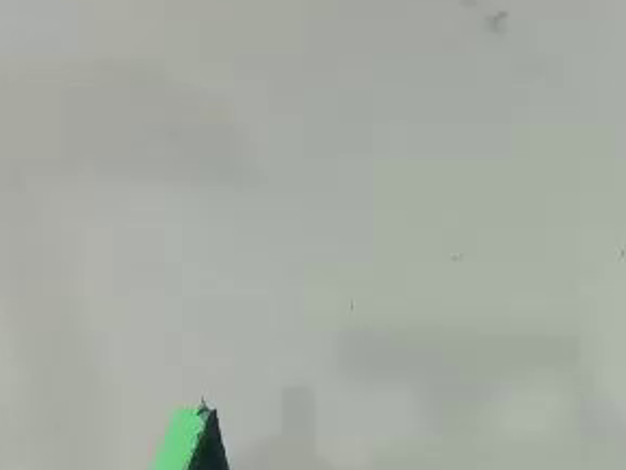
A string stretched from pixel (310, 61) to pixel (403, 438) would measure 123 mm.
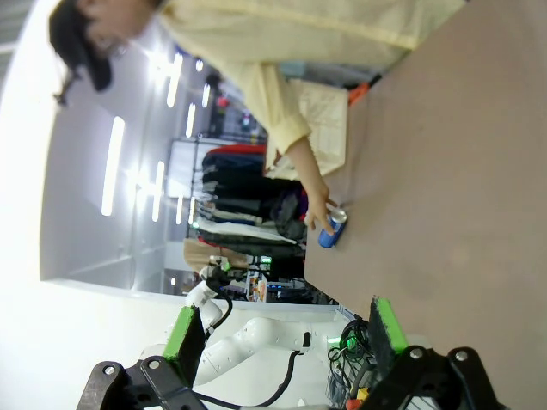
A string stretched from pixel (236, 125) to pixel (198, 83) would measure 890 mm.
